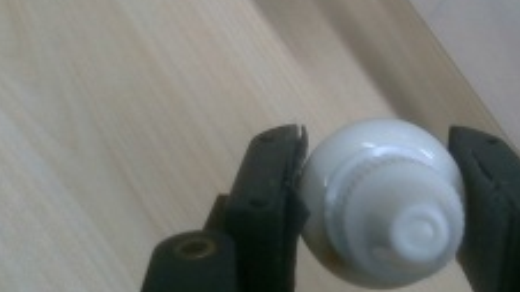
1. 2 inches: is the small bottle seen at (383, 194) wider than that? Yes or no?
No.
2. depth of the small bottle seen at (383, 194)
I'd say 3.0 inches.
